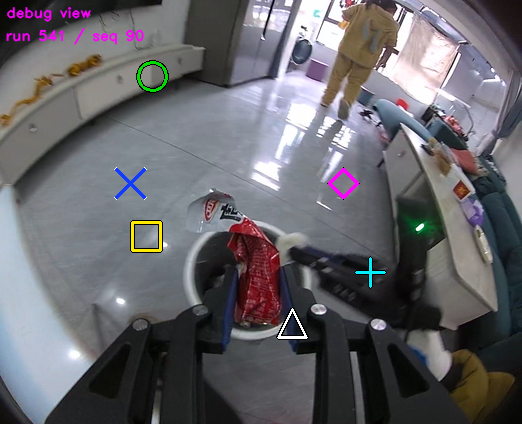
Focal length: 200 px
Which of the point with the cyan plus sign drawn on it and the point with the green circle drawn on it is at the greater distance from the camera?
Looks like the point with the green circle drawn on it.
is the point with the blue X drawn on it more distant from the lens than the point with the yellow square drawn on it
Yes
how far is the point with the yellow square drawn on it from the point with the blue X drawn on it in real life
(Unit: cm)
Estimated: 29.1 cm.
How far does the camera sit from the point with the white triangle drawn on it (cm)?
7.3 cm, roughly.
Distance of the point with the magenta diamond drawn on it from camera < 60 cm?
No
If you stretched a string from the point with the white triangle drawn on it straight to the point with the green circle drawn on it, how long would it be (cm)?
I'd say 164.1 cm.
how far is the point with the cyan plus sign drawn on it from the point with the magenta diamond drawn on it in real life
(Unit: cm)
Roughly 101.1 cm in a straight line.
